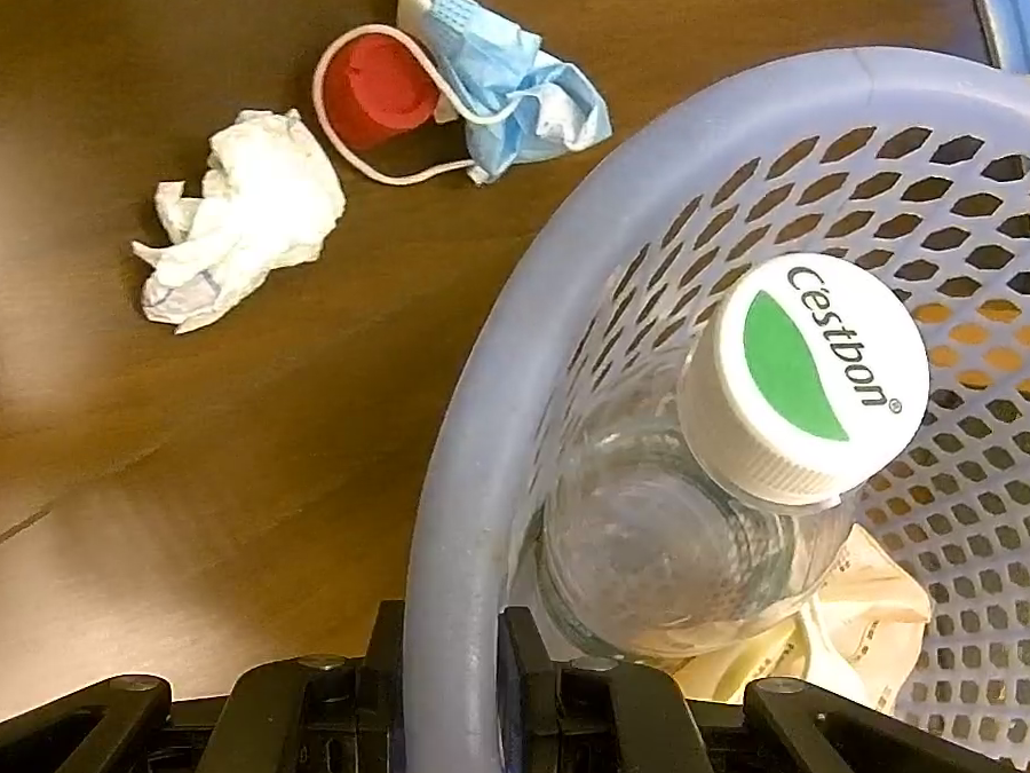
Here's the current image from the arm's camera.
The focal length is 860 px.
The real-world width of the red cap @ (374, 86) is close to 3.2 cm.
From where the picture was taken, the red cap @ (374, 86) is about 23.7 cm away.
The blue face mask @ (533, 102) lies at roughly 24.8 cm from the camera.
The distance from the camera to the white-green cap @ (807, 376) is 9.8 cm.
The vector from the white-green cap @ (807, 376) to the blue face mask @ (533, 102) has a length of 17.7 cm.
